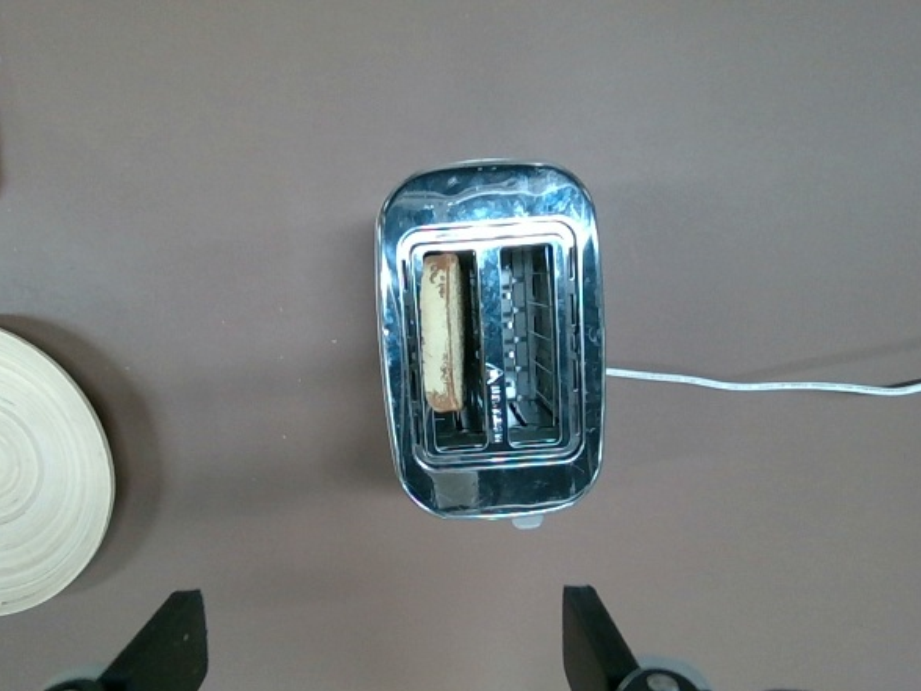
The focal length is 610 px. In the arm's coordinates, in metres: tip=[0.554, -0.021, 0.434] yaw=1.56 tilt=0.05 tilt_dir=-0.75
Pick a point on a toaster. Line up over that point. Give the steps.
Toaster: pixel (487, 376)
Where the gripper would land: (419, 405)
Error right in the image ≈ 0.048 m
Error up in the image ≈ 0.021 m
Image right, in the arm's axes = (cos(yaw), sin(yaw)) = (cos(1.56), sin(1.56)) = (0.011, 1.000)
Image up, in the arm's axes = (-sin(yaw), cos(yaw)) = (-1.000, 0.011)
Move = error right · image right + error up · image up = 0.048 · (0.011, 1.000) + 0.021 · (-1.000, 0.011) = (-0.020, 0.048) m
Target = tip + move = (0.554, -0.021) + (-0.020, 0.048) = (0.534, 0.027) m
Distance to move = √((-0.020)² + 0.048²) = 0.052 m
Lined up before the move (within 0.02 m)? 0.052 ≥ 0.02, so no
